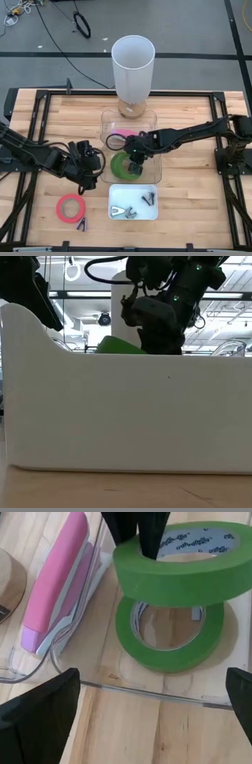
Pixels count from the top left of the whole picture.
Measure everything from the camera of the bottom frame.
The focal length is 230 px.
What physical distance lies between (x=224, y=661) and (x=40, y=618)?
0.206 m

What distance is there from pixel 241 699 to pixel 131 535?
147 mm

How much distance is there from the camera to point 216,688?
221mm

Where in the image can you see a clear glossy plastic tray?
[14,671]

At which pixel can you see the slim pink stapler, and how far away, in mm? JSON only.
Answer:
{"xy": [53, 582], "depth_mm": 261}

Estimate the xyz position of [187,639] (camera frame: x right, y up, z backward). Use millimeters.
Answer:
(68, -1, -246)

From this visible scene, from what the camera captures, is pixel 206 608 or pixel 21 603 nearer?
pixel 206 608

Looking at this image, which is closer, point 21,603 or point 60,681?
point 60,681

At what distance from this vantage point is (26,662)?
316 millimetres

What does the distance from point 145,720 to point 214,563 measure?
16.7 centimetres

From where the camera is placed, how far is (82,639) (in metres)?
0.292

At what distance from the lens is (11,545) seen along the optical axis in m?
0.418

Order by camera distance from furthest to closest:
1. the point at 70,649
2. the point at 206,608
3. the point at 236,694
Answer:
the point at 70,649 → the point at 206,608 → the point at 236,694

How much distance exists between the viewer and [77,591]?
289 mm

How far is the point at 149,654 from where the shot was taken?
23.2cm

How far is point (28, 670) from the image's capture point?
12.09 inches

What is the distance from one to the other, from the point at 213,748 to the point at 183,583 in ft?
0.526

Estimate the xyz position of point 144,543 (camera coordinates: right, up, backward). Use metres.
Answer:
(0.013, 0.067, -0.160)

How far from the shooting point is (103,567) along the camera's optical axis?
1.053ft
